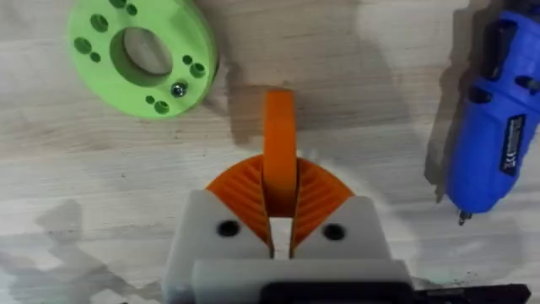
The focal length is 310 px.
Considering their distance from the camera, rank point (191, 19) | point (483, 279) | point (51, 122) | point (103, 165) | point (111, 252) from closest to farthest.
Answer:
1. point (191, 19)
2. point (51, 122)
3. point (103, 165)
4. point (111, 252)
5. point (483, 279)

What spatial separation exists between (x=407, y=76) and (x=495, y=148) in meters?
0.076

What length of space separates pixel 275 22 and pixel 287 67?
0.102 ft

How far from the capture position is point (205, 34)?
18.6 cm

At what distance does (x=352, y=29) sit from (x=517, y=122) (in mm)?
121

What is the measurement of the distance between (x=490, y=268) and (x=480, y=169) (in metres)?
0.212

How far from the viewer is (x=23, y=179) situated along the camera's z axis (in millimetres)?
271

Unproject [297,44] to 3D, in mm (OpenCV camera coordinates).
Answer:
(16, -69, 208)

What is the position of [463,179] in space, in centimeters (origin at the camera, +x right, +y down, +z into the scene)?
(14.3, 2.4, 23.2)

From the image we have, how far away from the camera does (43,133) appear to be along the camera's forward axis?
0.244 metres

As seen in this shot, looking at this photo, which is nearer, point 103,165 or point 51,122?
point 51,122

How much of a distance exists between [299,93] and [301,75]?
0.014m

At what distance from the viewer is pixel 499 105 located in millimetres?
194

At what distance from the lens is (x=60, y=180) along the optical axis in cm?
27.2

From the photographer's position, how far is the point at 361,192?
0.939 feet

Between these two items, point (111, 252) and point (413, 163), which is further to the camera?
point (111, 252)

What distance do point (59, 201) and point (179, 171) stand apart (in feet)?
0.401

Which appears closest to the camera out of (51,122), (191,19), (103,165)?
(191,19)

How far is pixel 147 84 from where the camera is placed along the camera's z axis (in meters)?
0.205

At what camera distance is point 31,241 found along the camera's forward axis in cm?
31.8

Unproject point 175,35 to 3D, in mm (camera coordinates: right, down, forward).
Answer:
(-59, -67, 184)

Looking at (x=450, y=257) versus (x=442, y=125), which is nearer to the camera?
(x=442, y=125)

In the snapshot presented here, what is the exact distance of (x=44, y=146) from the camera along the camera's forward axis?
0.252 m
